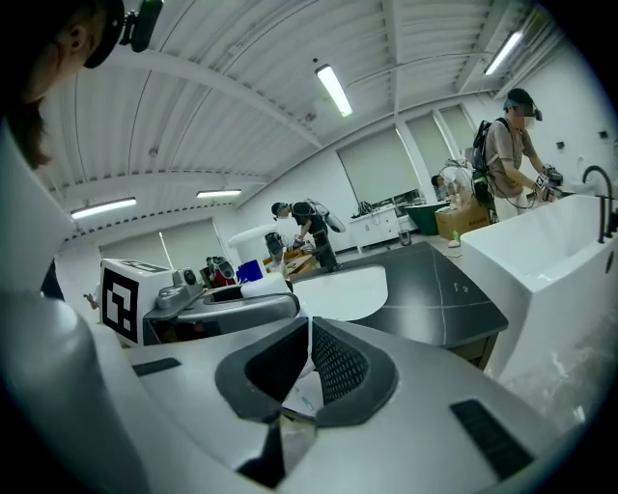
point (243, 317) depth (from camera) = 0.1 meters
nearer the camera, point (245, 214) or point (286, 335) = point (286, 335)
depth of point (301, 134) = 2.4 meters
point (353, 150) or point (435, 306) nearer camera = point (435, 306)
